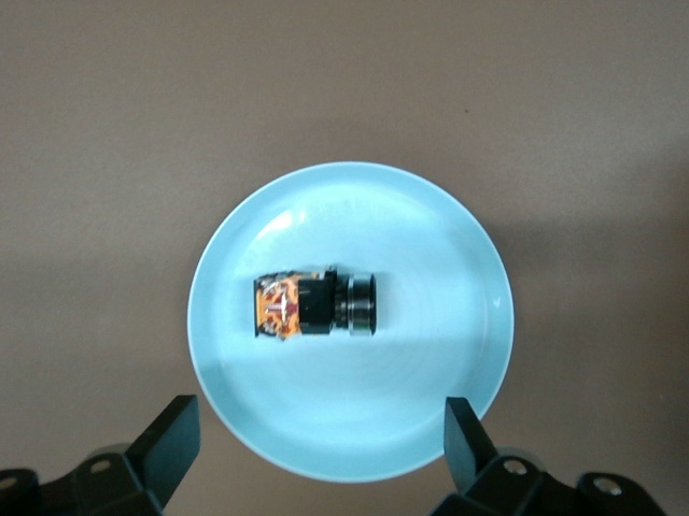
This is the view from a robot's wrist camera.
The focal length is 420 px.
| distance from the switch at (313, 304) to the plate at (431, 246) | 8 cm |
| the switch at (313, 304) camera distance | 23 cm |
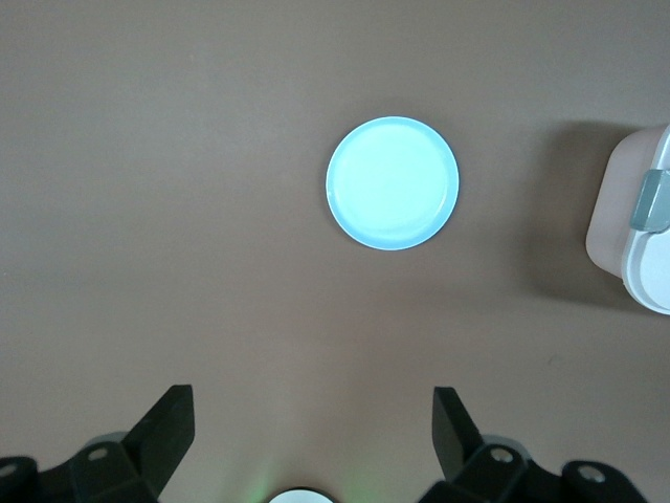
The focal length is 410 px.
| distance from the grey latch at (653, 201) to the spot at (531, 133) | 19 cm |
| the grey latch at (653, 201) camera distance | 42 cm |
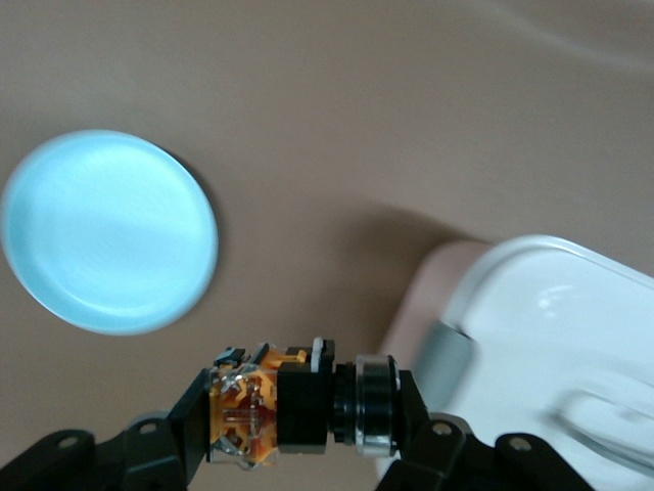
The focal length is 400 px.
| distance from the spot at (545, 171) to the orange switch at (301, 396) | 38 cm |
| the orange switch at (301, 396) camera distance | 13 cm |
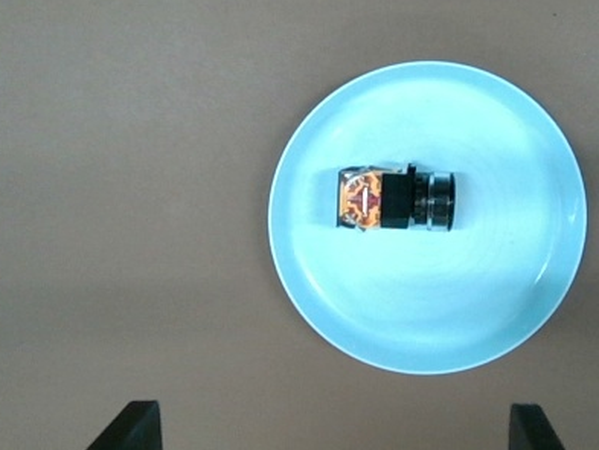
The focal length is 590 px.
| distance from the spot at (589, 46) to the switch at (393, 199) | 15 cm |
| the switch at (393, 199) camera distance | 33 cm |
